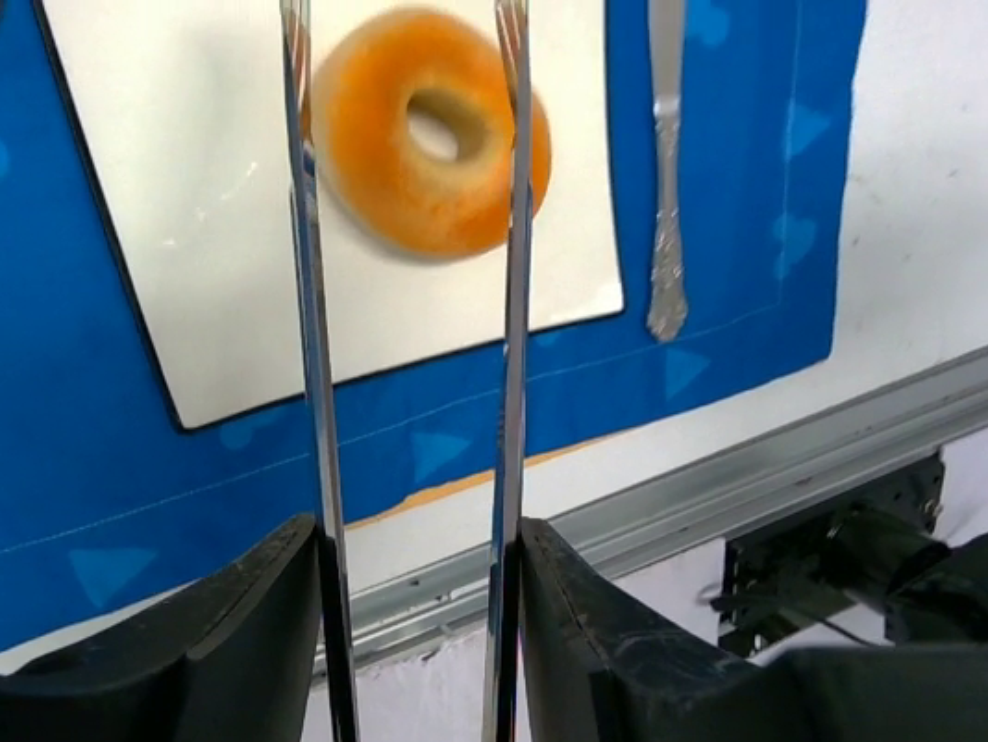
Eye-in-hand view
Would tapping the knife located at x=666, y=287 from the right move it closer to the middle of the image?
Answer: yes
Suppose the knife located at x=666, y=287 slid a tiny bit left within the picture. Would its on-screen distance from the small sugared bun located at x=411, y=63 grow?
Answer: no
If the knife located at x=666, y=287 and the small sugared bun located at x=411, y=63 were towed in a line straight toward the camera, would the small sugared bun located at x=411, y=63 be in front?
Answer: yes
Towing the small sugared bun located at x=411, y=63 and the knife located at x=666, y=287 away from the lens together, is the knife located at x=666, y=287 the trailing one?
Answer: no
